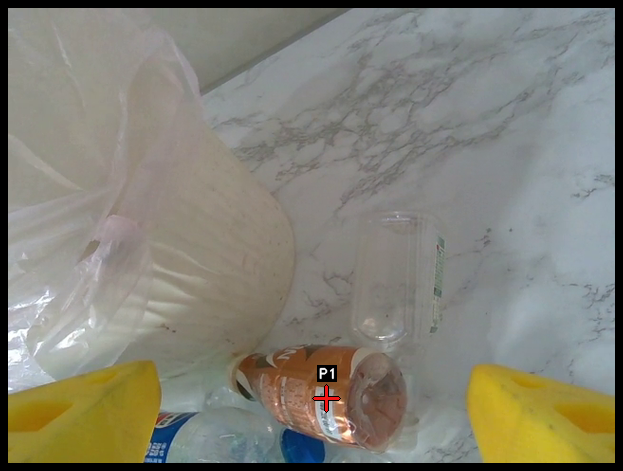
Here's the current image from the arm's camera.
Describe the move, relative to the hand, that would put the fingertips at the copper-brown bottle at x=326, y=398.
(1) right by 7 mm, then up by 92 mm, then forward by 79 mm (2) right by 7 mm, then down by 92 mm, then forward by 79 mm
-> (2) right by 7 mm, then down by 92 mm, then forward by 79 mm
